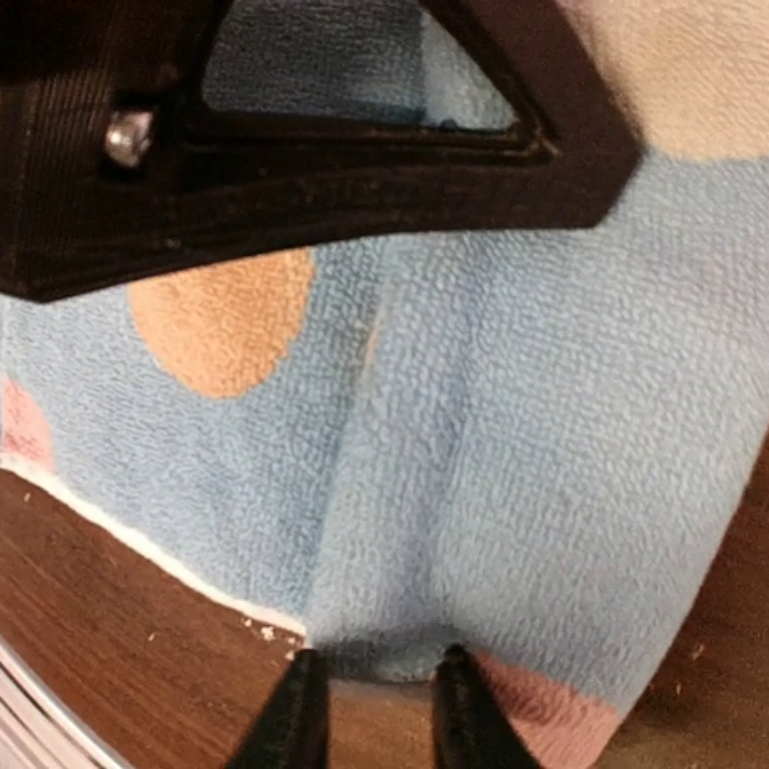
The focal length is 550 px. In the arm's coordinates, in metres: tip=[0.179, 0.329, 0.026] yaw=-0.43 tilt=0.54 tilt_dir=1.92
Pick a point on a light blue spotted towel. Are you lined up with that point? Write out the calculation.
Light blue spotted towel: at (404, 444)
Going straight down, the gripper lands at: (381, 670)
Gap right in the picture ≈ 0.006 m
Gap up in the picture ≈ 0.045 m
Picture right, in the arm's axes = (cos(yaw), sin(yaw)) = (cos(-0.43), sin(-0.43)) = (0.909, -0.417)
Picture up, in the arm's axes = (-sin(yaw), cos(yaw)) = (0.417, 0.909)
Move = gap right × picture right + gap up × picture up = 0.006 × (0.909, -0.417) + 0.045 × (0.417, 0.909) = (0.024, 0.038) m
Goal = tip + move = (0.179, 0.329) + (0.024, 0.038) = (0.203, 0.367) m
Length of the move = √(0.024² + 0.038²) = 0.045 m
Lined up (within 0.02 m)? 0.045 ≥ 0.02, so no
